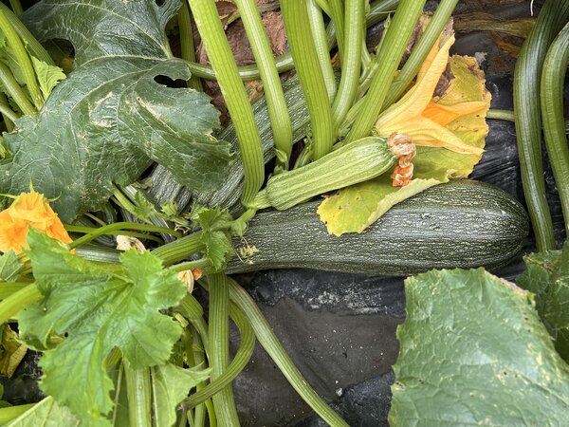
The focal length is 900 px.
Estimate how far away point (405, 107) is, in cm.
100.7
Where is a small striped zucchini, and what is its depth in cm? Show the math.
Location: (334, 171)
Edges: (254, 203), (410, 142)
Apparent span = √((410 - 254)² + (203 - 142)²) = 168 px
True span ≈ 18.8 cm
Distance = focal length × true span / apparent span = 900 × 18.8 / 168 = 100.7 cm
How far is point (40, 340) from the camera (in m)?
0.84
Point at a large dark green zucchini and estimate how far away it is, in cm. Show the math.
Location: (395, 236)
Edges: (230, 262), (526, 222)
Apparent span = √((526 - 230)² + (262 - 222)²) = 299 px
True span ≈ 34.5 cm
Distance = focal length × true span / apparent span = 900 × 34.5 / 299 = 103.8 cm
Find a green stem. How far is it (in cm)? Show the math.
Location: (556, 115)
Edges: (563, 27), (567, 234)
Apparent span = √((567 - 563)² + (234 - 27)²) = 207 px
True span ≈ 24.9 cm
Distance = focal length × true span / apparent span = 900 × 24.9 / 207 = 108.3 cm
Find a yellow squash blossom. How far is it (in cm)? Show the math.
Location: (428, 110)
Edges: (423, 144), (441, 37)
Apparent span = √((441 - 423)² + (144 - 37)²) = 109 px
True span ≈ 12.1 cm
Distance = focal length × true span / apparent span = 900 × 12.1 / 109 = 99.9 cm
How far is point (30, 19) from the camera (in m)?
1.10
